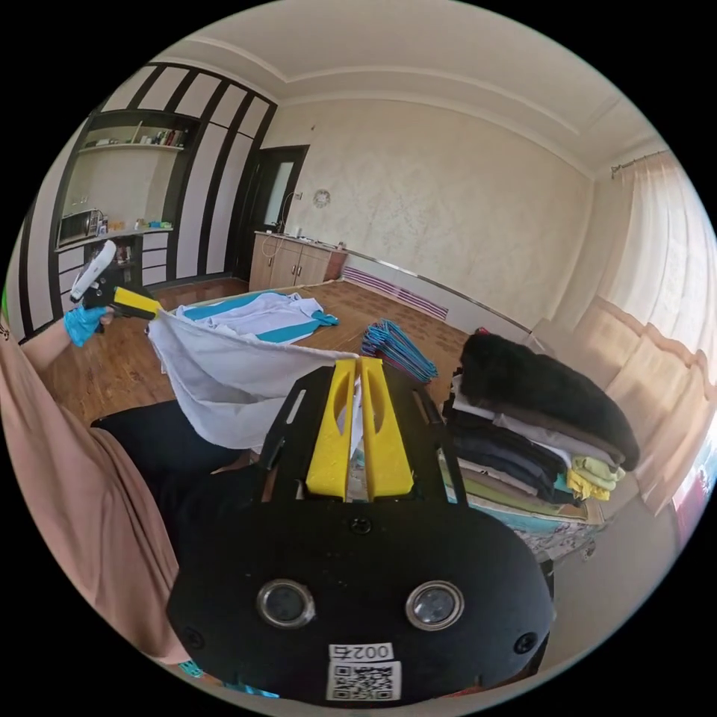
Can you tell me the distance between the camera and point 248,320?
111.6 centimetres

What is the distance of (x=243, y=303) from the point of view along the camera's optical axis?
4.206ft

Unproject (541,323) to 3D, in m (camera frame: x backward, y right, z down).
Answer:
(-2.281, 2.558, -0.533)

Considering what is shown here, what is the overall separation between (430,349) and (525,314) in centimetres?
198.3

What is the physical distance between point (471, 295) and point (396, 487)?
3112mm

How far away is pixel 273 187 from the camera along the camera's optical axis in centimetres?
289.2

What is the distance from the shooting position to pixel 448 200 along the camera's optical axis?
7.137ft

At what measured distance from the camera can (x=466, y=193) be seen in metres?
2.041

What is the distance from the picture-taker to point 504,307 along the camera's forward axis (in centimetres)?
247.8

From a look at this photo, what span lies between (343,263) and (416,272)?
3.632 feet

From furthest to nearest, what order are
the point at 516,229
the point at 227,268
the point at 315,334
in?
1. the point at 227,268
2. the point at 516,229
3. the point at 315,334

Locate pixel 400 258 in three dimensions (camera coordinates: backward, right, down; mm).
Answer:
(-2738, 570, -1468)

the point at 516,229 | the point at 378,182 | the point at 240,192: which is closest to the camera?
the point at 516,229

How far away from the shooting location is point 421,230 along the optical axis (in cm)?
248.1

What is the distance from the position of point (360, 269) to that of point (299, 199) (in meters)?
1.711

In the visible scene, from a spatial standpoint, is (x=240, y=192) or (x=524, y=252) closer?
(x=524, y=252)

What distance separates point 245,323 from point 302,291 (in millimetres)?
1033

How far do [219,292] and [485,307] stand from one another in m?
4.304

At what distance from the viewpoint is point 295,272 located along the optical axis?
278.6cm

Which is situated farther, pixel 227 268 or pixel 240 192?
pixel 227 268

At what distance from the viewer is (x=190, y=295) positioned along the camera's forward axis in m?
2.696

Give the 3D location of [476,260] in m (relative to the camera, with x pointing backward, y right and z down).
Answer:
(-2.388, 1.562, -1.365)

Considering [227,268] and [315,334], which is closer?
[315,334]
